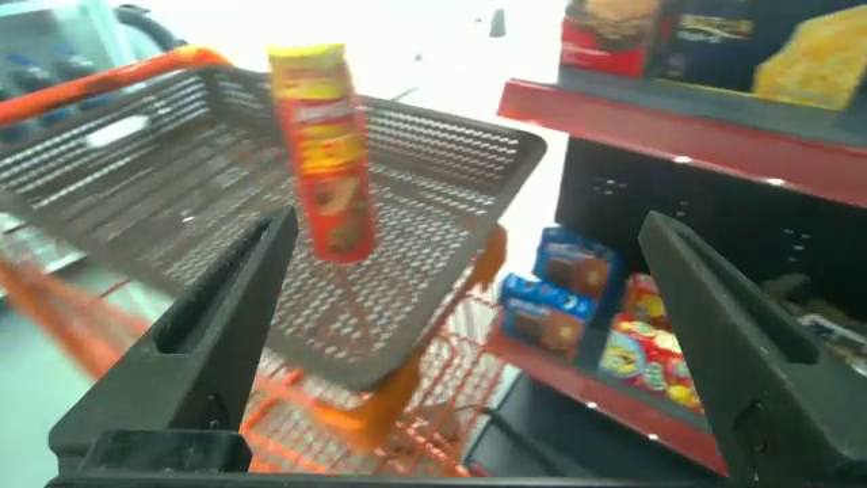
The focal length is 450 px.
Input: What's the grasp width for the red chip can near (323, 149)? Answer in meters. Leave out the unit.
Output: 0.062
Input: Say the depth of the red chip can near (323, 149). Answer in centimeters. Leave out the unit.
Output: 34.9
